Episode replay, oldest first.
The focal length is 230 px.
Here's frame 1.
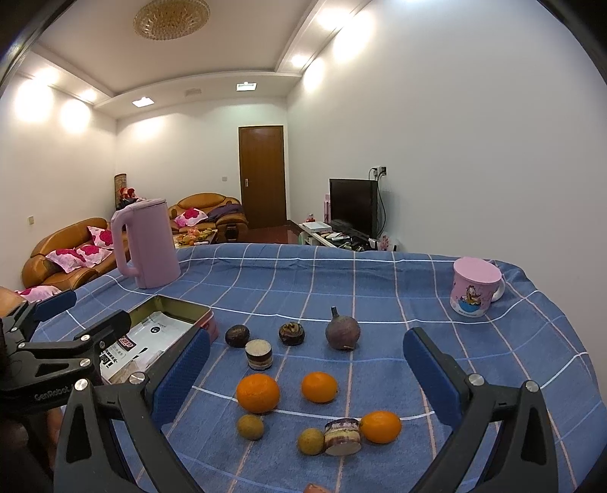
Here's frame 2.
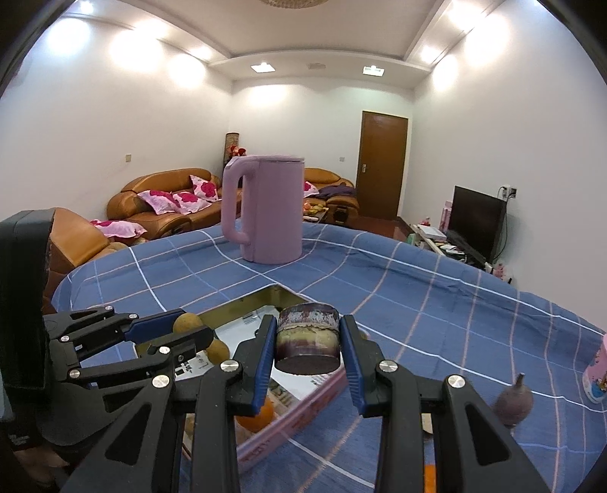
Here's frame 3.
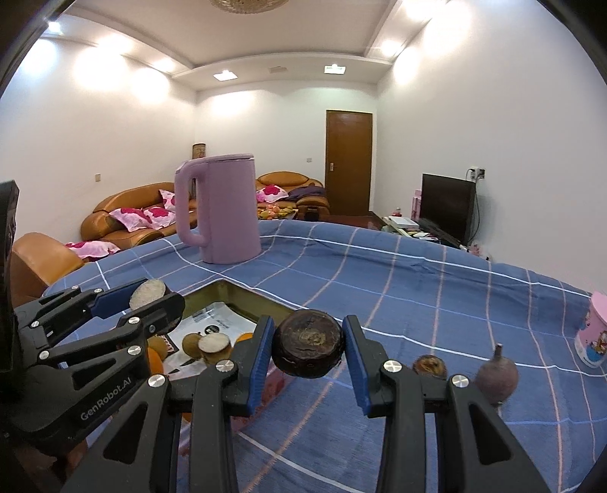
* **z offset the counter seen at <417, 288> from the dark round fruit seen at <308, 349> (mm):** 241
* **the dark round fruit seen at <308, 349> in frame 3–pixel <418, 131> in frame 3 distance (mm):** 2845
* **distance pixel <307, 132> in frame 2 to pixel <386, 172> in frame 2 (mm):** 1670
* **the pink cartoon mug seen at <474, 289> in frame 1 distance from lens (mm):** 327
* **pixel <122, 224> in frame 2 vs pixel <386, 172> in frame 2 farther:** pixel <386, 172> in frame 2
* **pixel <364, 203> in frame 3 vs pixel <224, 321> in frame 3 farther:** pixel <364, 203> in frame 3
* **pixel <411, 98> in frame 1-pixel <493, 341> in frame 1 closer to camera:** pixel <493, 341> in frame 1
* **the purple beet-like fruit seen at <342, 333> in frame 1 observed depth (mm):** 297
